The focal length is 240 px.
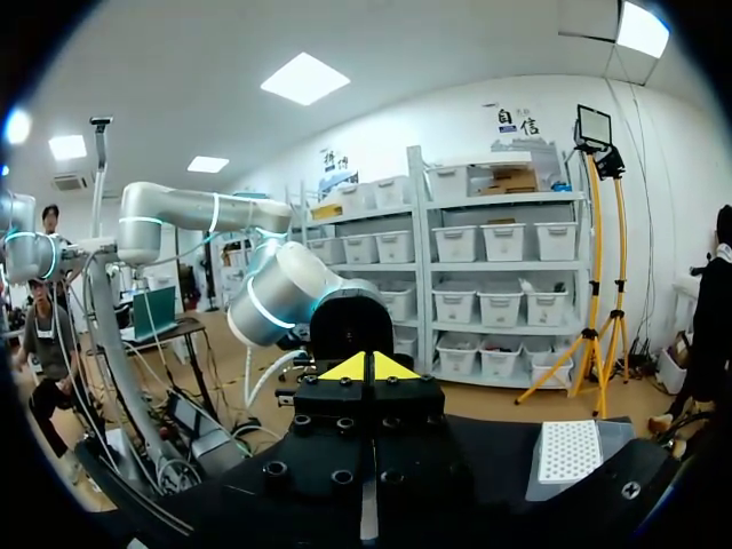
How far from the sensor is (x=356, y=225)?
2.401 metres

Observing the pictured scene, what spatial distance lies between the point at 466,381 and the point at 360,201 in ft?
5.240

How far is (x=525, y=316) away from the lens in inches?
54.83

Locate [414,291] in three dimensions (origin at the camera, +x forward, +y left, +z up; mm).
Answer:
(1762, -325, -177)

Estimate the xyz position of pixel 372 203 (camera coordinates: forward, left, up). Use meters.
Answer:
(1.893, -0.013, 0.514)

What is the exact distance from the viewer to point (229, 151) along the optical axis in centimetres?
282.1

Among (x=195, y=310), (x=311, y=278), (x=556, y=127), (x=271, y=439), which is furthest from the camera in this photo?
(x=195, y=310)

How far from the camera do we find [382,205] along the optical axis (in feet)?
5.955

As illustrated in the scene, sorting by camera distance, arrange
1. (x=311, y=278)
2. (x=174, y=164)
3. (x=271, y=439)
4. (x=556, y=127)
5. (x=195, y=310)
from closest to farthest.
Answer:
(x=311, y=278) → (x=271, y=439) → (x=556, y=127) → (x=174, y=164) → (x=195, y=310)

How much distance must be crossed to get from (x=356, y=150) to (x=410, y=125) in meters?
0.671

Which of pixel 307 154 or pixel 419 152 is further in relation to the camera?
pixel 307 154

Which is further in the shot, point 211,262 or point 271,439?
point 211,262

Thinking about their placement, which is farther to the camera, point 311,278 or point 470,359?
point 470,359

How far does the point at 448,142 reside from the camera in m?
1.878

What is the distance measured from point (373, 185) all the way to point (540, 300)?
145.0cm

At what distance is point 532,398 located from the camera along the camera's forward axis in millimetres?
1220

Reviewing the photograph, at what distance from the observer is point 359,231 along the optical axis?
2.383m

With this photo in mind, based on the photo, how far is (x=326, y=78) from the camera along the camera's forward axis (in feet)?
5.251

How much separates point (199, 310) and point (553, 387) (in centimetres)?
610.4

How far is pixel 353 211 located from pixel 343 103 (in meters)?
1.292

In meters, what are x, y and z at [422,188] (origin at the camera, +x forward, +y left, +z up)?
(1.558, -0.353, 0.537)

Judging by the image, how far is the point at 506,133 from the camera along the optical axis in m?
1.581

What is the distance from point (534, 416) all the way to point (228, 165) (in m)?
4.881
